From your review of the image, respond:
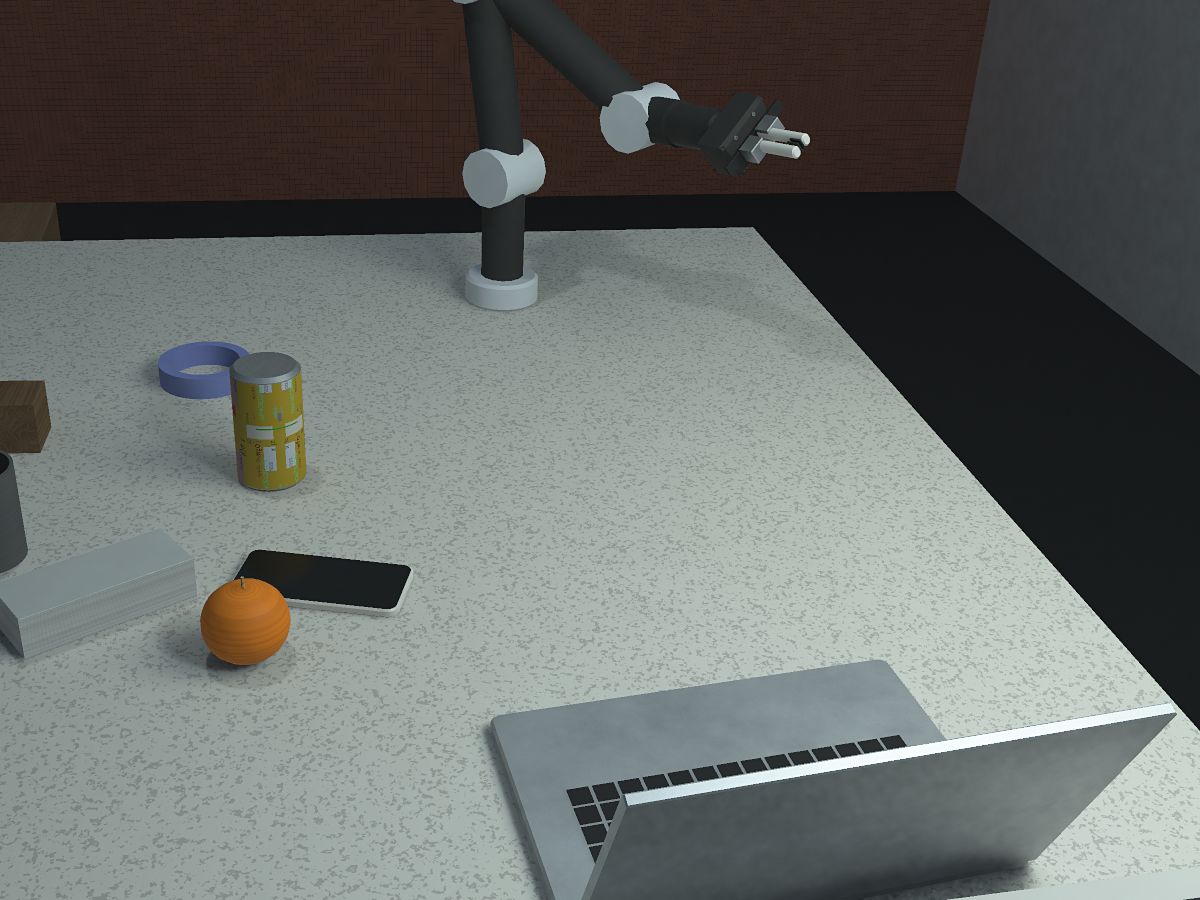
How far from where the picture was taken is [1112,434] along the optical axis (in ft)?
11.668

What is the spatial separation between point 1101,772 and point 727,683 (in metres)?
0.327

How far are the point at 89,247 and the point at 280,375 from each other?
0.732 m

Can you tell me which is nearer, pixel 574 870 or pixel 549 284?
pixel 574 870

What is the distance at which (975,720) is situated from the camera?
1.099 metres

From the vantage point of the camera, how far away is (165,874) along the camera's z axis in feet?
2.992

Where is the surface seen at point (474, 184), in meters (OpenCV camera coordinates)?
(-0.154, -0.326, 1.704)

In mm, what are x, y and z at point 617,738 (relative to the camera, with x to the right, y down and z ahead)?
(13, 215, 1038)

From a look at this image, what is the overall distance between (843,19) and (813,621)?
4.092 meters

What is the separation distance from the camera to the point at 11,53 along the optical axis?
14.364 feet

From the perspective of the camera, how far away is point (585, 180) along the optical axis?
4.972 m

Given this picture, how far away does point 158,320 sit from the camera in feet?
5.513

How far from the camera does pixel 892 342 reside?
13.107ft

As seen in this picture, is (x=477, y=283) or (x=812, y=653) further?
(x=477, y=283)

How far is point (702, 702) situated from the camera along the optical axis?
1.080 meters

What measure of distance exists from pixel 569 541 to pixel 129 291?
78.1 centimetres

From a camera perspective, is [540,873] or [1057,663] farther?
[1057,663]

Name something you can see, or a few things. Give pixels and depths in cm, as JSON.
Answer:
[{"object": "can", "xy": [268, 421], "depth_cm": 130.4}]
